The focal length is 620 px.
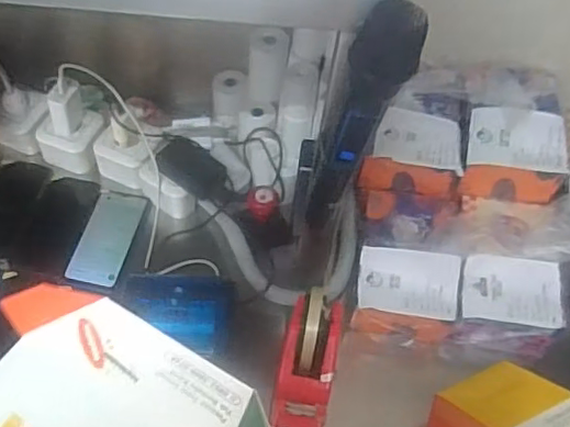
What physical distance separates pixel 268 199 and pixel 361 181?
12.0cm

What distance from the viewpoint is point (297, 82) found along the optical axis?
80.5 cm

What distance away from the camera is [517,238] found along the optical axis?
80.2cm

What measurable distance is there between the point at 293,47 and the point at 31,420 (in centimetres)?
65.9

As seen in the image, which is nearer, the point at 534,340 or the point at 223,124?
the point at 534,340

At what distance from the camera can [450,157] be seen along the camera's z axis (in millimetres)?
785

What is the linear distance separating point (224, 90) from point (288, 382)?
436mm

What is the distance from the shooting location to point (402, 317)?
2.385 ft

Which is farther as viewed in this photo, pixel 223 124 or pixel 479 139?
pixel 223 124

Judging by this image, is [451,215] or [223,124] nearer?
[451,215]

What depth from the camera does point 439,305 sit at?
71.9cm

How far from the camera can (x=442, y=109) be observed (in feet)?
2.712

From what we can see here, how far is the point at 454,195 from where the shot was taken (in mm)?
814

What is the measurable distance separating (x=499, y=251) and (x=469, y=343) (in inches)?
4.33

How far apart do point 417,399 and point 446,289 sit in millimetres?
131

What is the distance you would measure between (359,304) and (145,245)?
28.8cm

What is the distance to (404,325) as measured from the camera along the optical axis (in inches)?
28.77

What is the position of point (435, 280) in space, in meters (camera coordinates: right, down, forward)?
(0.164, 0.080, 0.728)

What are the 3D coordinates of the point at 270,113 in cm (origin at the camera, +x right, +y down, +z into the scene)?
(-2.5, -12.8, 86.9)

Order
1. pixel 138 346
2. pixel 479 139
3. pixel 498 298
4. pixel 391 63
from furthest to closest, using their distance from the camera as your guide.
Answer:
pixel 479 139 > pixel 498 298 > pixel 391 63 > pixel 138 346

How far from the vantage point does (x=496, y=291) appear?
2.391ft

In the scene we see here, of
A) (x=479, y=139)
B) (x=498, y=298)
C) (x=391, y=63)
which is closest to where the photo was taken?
(x=391, y=63)

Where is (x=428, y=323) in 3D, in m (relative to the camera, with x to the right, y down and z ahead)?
(0.159, 0.129, 0.725)
